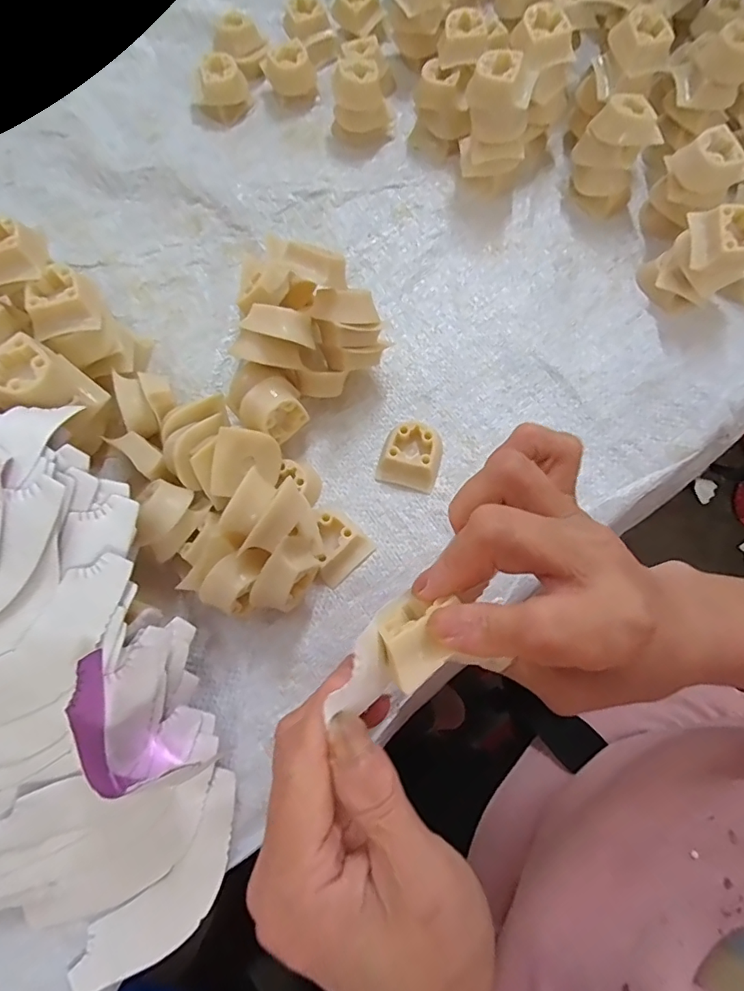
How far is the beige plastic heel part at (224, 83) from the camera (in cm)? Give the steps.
Edge pixels: (223, 52), (223, 123)
Real size ≈ 6.0 cm
Size in pixels = 123 − 52 = 71 px
Focal length ≈ 500 px
Distance from the camera = focal length × real size ÷ size in pixels = 500 × 6.0 ÷ 71 = 42.3 cm
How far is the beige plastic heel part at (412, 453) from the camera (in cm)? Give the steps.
Edge pixels: (420, 422), (402, 487)
Real size ≈ 4.4 cm
Size in pixels = √((420 − 402)² + (487 − 422)²) = 67 px
Distance from the camera = focal length × real size ÷ size in pixels = 500 × 4.4 ÷ 67 = 32.8 cm
